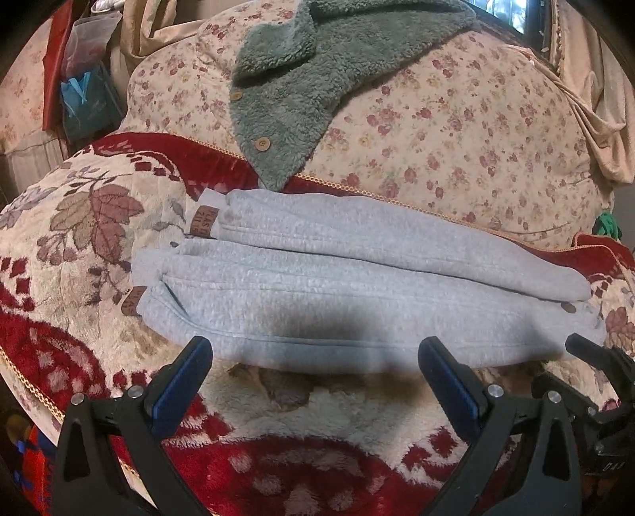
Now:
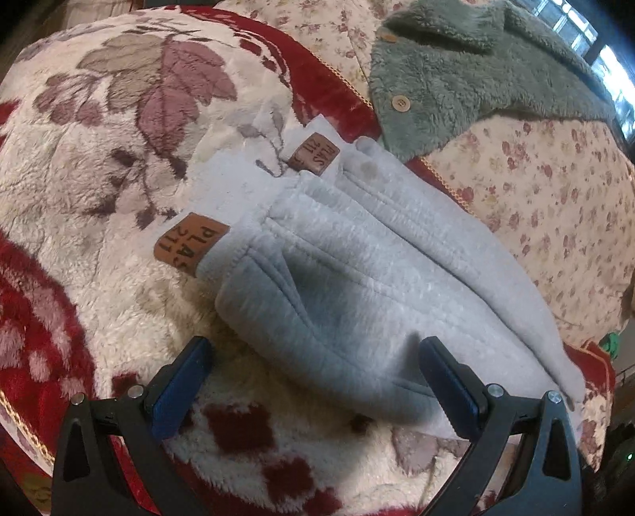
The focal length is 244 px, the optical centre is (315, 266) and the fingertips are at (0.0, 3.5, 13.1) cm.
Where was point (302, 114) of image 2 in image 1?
[195, 194]
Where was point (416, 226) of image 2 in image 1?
[267, 236]
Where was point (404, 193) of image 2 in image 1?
[254, 219]
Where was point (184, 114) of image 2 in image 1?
[117, 235]
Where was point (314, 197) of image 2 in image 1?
[189, 253]
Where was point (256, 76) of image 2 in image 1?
[152, 187]
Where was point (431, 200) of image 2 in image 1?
[287, 209]
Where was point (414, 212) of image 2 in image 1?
[264, 228]
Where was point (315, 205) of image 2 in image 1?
[180, 258]
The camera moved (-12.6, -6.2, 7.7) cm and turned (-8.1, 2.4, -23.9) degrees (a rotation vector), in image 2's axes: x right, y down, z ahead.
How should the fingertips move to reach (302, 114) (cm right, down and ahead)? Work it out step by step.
Same point in image 1: (195, 194)
Lens distortion: too large to triangulate
Depth ≈ 26.2 cm
Right of the camera ≈ -1.7 cm
Down from the camera ≈ -19.0 cm
From the fingertips = (right, down, depth) − fingertips = (-1.7, -19.0, 26.2) − (0.0, 3.5, 13.1) = (-1.7, -22.5, 13.1) cm
Between the fingers? no
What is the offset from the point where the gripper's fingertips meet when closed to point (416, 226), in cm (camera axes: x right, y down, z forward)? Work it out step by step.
Same point in image 1: (267, 236)
Lens distortion: small
Without the rotation = (267, 236) rotated by (8.1, -2.4, 23.9) degrees = (279, 181)
Shift in x = 279 − 416 = -137 px
Pixels from centre = 279 − 315 = -36 px
Depth = (focal length × move right − pixels from centre × move ahead) / shift = (244 × (-12.6) − (-36) × 7.7) / (-137) = (-3074.4 − (-277.2)) / (-137) = -2797.2 / (-137) = 20.4 cm
Right of the camera ≈ 9.1 cm
Down from the camera ≈ -3.6 cm
From the fingertips = (right, down, depth) − fingertips = (9.1, -3.6, 20.4) − (0.0, 3.5, 13.1) = (9.1, -7.1, 7.3) cm
Between the fingers? no
